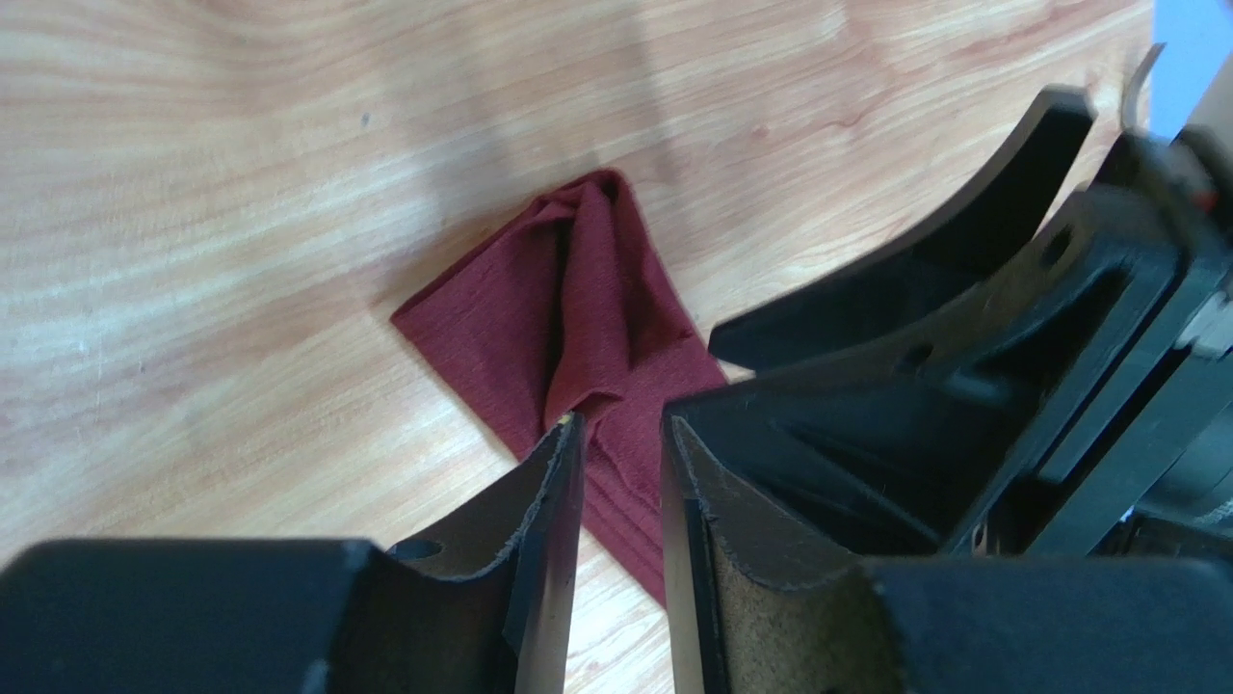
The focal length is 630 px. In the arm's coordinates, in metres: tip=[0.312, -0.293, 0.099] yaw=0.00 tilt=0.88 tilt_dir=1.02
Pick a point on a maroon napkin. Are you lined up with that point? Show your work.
Maroon napkin: at (550, 326)
Going straight down, the gripper lands at: (497, 376)
Offset right in the image ~ 0.021 m
Offset up in the image ~ 0.016 m
Image right, in the arm's axes = (cos(yaw), sin(yaw)) = (cos(0.00), sin(0.00)) = (1.000, 0.000)
Image up, in the arm's axes = (-sin(yaw), cos(yaw)) = (0.000, 1.000)
Move = offset right * image right + offset up * image up = 0.021 * (1.000, 0.000) + 0.016 * (0.000, 1.000) = (0.021, 0.016) m
Target = tip + move = (0.312, -0.293) + (0.021, 0.016) = (0.333, -0.277) m
Length of the move = sqrt(0.021**2 + 0.016**2) = 0.026 m
Lined up (within 0.02 m)? 0.026 >= 0.02, so no
